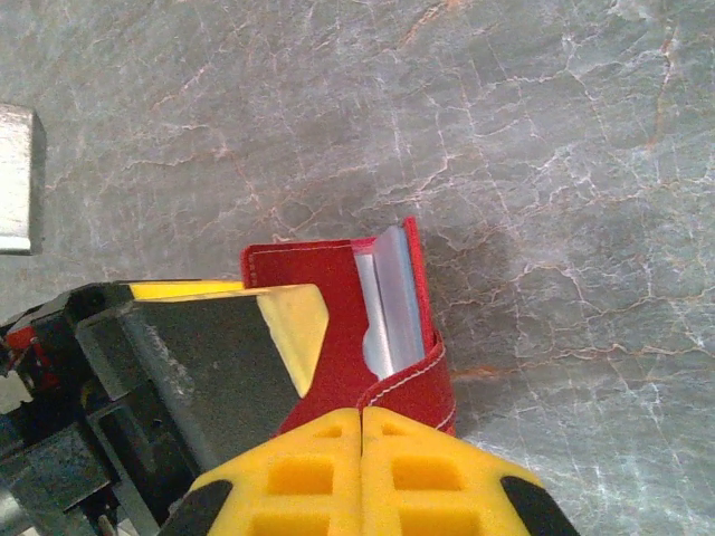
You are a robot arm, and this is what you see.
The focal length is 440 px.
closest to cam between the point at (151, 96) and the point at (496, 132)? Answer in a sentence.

It's the point at (496, 132).

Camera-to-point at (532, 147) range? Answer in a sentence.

It's roughly 7.0 inches from the lens.

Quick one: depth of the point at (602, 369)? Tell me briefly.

6.7 inches.

